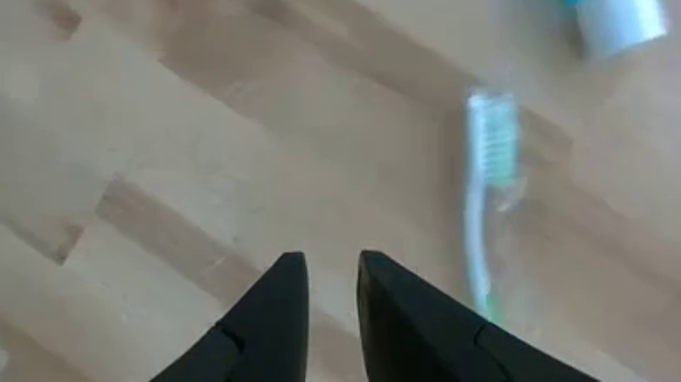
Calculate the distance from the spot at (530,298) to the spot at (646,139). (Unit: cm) Looks like 6.7 centimeters.
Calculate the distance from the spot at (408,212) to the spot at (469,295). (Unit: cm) Looks like 3.6 centimeters.
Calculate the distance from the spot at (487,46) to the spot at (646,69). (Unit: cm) Looks like 5.3 centimeters.
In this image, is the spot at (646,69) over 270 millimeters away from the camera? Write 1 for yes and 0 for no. 0
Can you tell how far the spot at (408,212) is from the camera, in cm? I'd estimate 20.9 centimeters.
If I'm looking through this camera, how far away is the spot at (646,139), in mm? I'd estimate 204 millimeters.
